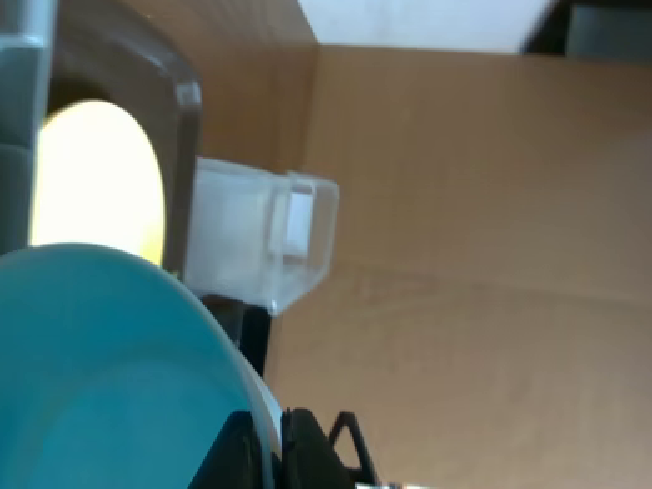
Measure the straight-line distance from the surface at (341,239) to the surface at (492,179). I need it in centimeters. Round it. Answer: 30
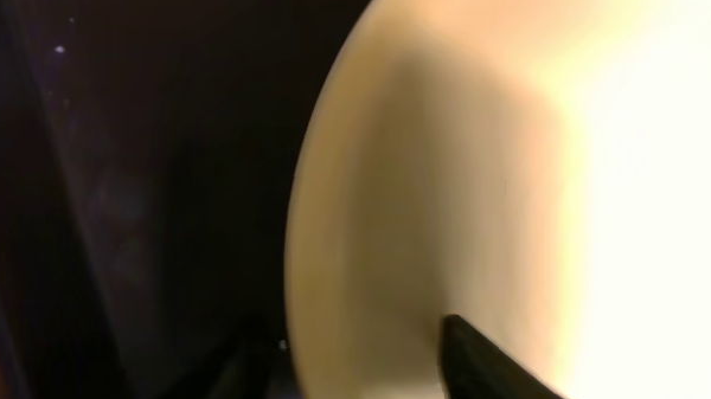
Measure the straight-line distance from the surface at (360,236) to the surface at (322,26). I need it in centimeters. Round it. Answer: 5
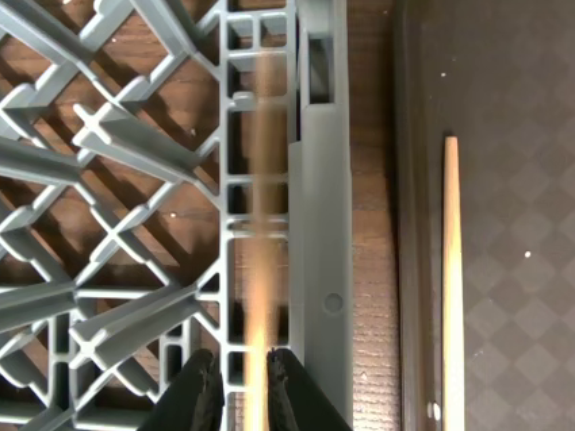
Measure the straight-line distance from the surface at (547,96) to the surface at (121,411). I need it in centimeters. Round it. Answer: 22
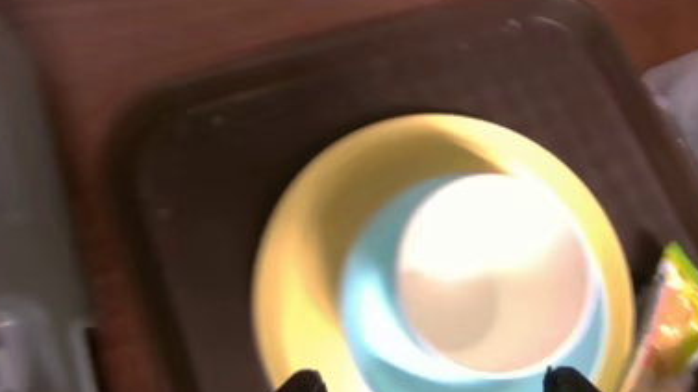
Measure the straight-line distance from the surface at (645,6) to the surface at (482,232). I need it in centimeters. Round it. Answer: 25
